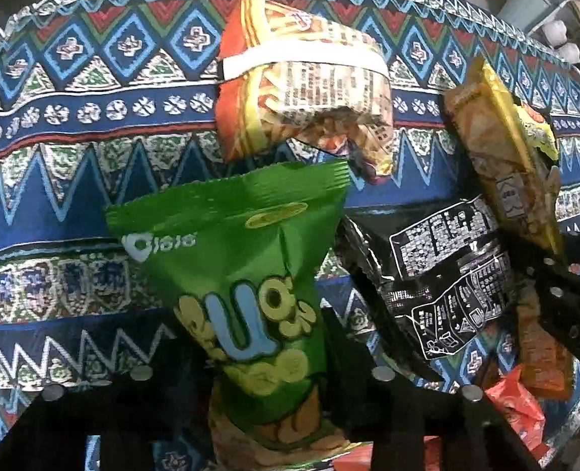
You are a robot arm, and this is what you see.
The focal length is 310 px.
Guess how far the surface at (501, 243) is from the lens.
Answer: 14.4cm.
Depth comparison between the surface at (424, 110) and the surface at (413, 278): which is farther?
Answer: The surface at (424, 110).
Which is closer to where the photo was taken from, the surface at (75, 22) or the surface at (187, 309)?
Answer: The surface at (187, 309).
